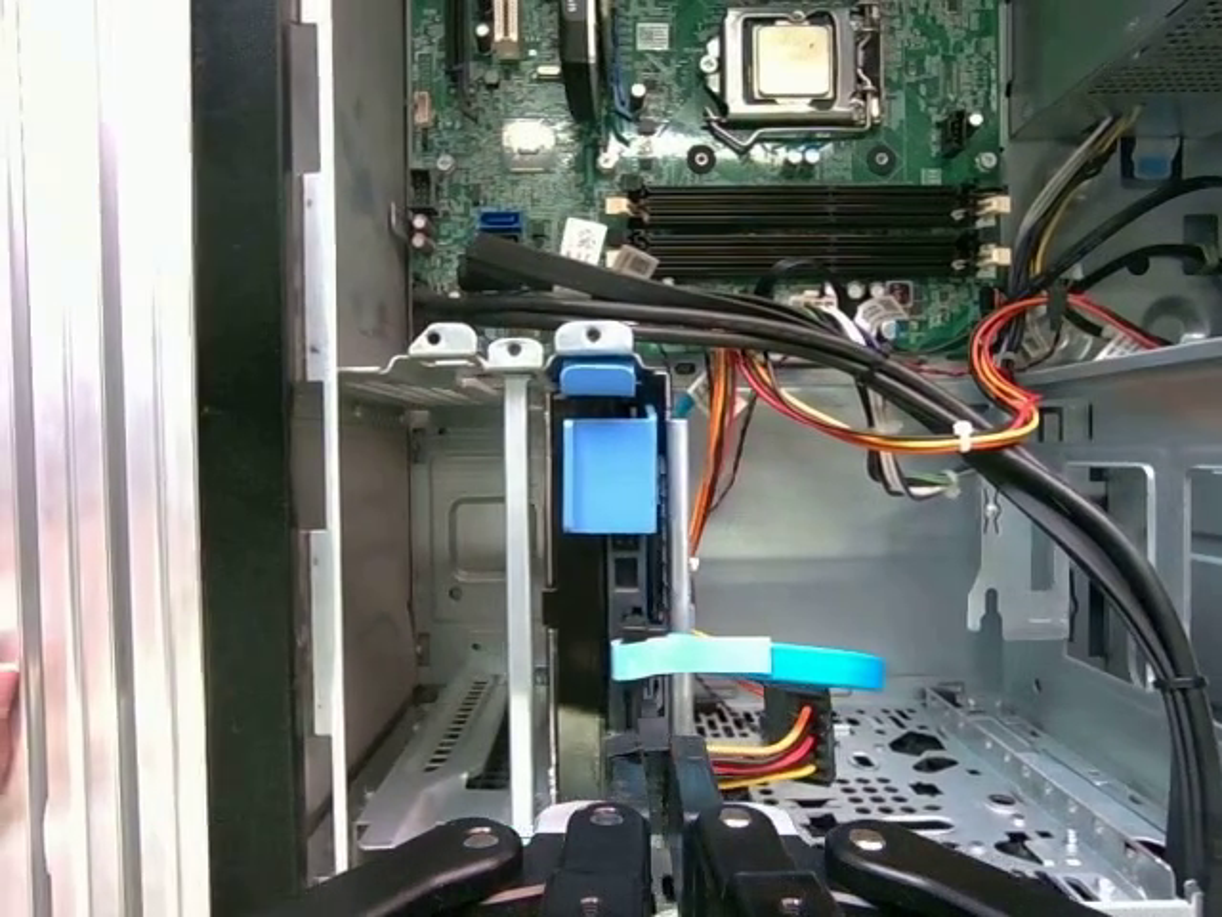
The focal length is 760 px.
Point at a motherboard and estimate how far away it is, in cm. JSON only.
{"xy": [736, 142], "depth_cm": 30.8}
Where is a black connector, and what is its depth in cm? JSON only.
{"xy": [783, 698], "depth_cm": 18.0}
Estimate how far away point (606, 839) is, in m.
0.105
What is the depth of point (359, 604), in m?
0.244
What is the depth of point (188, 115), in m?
0.154
